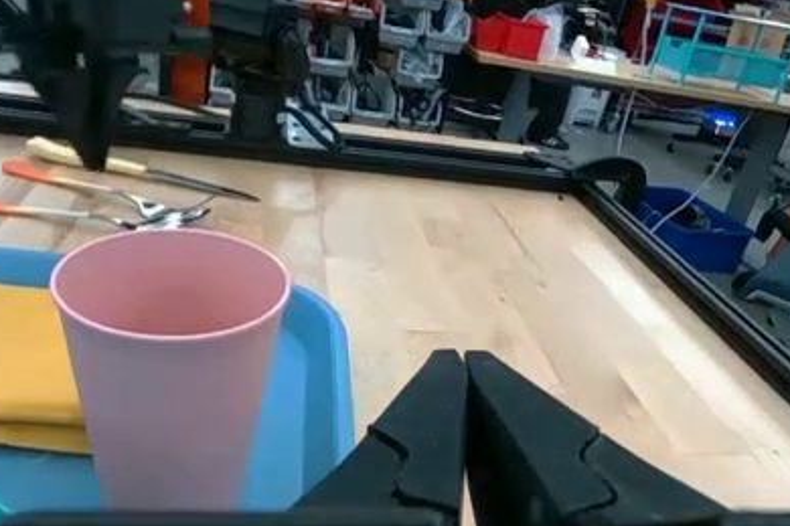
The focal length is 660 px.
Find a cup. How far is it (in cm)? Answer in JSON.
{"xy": [169, 294], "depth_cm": 26.1}
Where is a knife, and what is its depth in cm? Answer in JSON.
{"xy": [41, 148], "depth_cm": 56.1}
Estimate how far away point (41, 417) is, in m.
0.288
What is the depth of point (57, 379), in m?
0.316
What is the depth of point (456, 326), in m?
0.438
